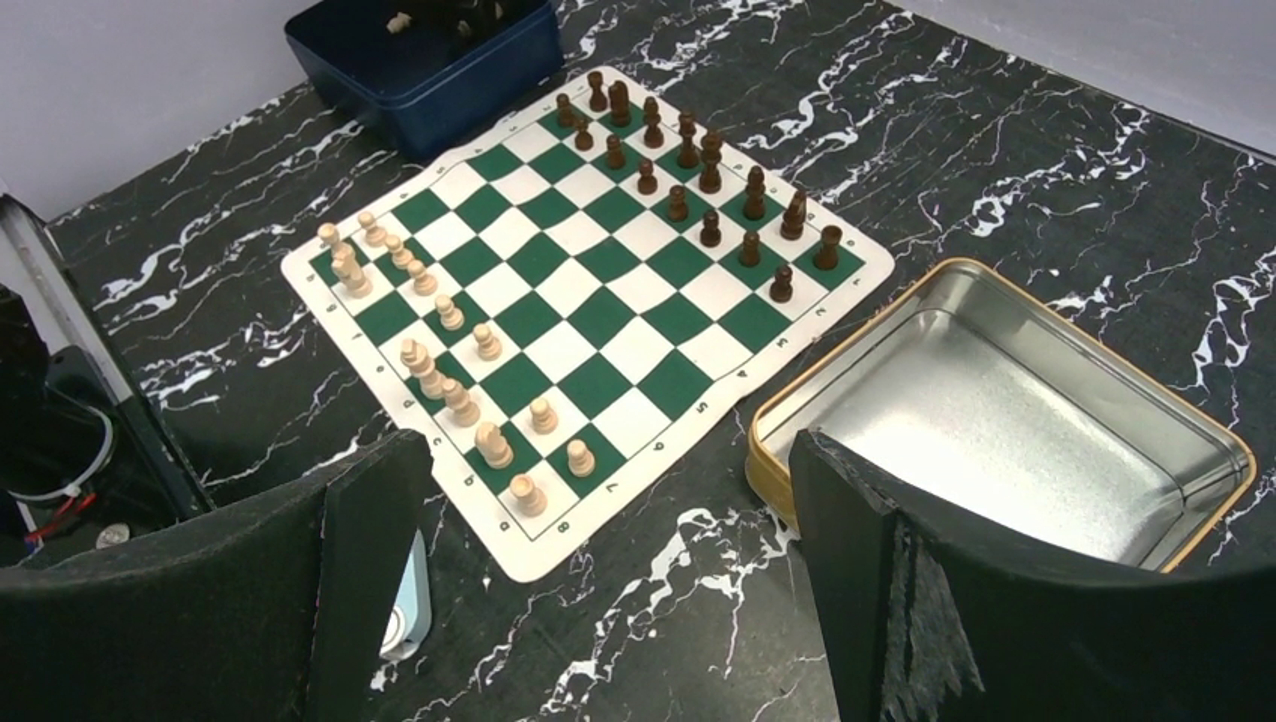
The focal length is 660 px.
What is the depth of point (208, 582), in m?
0.073
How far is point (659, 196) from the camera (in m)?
0.508
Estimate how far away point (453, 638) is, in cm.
35.4
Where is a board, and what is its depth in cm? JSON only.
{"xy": [644, 330], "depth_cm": 44.4}
